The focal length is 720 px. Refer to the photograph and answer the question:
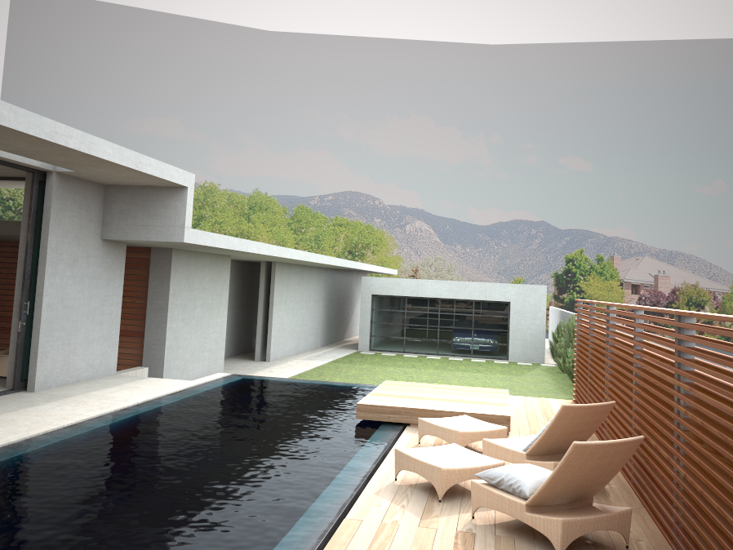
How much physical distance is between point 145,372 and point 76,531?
910cm

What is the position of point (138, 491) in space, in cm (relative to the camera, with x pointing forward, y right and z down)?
(620, -191, 181)

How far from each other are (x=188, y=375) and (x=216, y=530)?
36.0 ft

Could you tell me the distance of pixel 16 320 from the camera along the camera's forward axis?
10789 millimetres

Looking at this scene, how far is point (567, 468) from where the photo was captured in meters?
5.15

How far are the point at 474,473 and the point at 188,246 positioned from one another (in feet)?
27.5

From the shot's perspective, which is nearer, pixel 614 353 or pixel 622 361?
pixel 622 361

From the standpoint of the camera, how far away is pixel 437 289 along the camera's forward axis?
26818mm

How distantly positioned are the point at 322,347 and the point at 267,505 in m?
22.0

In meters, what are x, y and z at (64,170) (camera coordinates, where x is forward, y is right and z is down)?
(10.71, -4.52, -1.57)

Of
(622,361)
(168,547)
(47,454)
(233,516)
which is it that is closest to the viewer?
(168,547)

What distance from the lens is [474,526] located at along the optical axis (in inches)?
226

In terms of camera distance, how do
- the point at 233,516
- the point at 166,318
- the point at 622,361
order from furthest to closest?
the point at 166,318
the point at 622,361
the point at 233,516

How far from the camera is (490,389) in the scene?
460 inches

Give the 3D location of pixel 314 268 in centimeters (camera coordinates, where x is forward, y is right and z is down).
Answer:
(2631, -189, -26)

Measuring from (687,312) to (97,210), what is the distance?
9.71 meters

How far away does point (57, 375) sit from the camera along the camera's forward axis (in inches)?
442

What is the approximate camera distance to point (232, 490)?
6.38 meters

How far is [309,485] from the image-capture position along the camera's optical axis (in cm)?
666

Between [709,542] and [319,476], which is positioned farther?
[319,476]

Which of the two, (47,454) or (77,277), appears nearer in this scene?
(47,454)

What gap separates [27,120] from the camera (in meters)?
7.76

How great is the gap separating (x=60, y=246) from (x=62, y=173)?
3.69ft
